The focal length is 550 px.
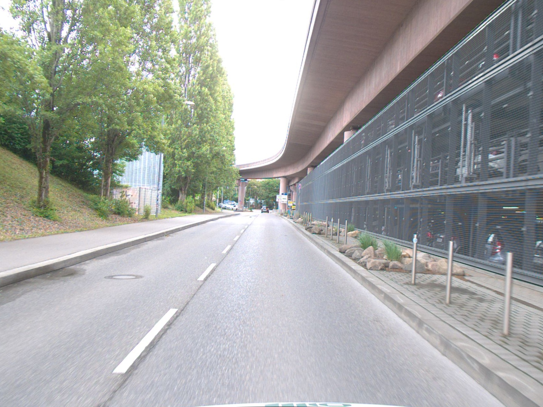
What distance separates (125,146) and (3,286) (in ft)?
99.6

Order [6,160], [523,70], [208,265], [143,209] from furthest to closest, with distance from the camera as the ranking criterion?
1. [143,209]
2. [6,160]
3. [208,265]
4. [523,70]

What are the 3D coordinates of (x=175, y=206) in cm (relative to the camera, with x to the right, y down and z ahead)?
(-1112, 34, 6381)

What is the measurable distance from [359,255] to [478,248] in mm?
2996

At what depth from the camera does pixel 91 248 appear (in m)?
15.5

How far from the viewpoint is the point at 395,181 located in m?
23.0

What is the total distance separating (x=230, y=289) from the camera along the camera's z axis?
10.1 m

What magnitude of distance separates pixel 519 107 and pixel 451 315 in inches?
245

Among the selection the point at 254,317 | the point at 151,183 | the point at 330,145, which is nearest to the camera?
the point at 254,317

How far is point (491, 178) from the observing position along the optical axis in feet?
43.2

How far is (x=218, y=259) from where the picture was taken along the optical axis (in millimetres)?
15310

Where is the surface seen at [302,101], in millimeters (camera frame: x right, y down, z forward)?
(2816, -8797, 49431)

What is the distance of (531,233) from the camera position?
1079 cm

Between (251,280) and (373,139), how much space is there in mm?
18712

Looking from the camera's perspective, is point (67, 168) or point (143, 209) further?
point (143, 209)

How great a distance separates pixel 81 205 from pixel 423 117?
21.7 metres

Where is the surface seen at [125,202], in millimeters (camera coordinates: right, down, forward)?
(-9947, -75, 37455)

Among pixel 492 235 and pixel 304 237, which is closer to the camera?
pixel 492 235

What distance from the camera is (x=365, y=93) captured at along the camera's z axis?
35720 mm

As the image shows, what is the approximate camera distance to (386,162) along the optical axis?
980 inches

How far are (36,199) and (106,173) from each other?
304 inches

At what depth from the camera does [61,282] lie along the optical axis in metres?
10.4
